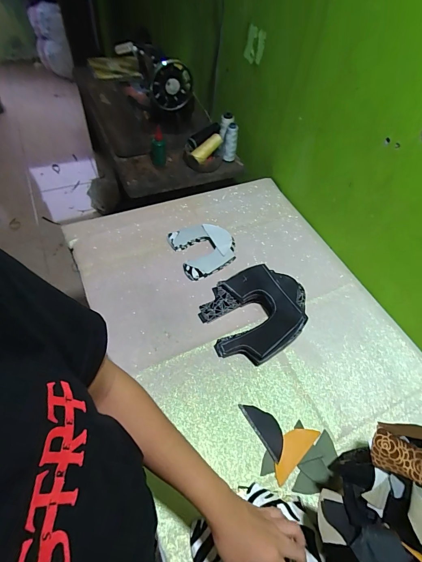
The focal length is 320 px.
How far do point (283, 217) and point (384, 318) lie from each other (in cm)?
36.9

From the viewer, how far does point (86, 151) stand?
2.417 m

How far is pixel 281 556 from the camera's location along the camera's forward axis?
0.370m

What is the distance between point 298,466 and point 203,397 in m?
0.193

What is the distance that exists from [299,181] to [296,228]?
0.154 m

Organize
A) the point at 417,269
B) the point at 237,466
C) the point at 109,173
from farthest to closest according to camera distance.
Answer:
the point at 109,173 → the point at 417,269 → the point at 237,466

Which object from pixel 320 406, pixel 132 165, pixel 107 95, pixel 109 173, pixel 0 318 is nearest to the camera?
pixel 0 318

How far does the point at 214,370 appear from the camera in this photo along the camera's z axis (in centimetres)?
61.8

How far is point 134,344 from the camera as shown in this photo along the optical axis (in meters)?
0.630

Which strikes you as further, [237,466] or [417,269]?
[417,269]

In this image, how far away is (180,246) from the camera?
0.788 meters

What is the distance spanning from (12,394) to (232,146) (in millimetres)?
950

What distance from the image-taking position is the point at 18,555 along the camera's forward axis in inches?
6.53

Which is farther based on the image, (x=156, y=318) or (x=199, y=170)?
(x=199, y=170)

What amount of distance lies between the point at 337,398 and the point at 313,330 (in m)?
0.145

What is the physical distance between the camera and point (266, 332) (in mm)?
619

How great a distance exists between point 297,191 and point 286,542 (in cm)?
81.9

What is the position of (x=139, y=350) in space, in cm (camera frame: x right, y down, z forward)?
(-14.1, 13.6, 62.4)

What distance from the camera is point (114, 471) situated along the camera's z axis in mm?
270

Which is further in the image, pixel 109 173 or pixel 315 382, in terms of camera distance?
pixel 109 173

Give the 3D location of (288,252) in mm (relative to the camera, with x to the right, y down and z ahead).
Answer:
(197, -72, 810)

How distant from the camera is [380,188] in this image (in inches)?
26.50

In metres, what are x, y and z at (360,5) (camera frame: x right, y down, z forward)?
(0.278, -0.511, 0.589)
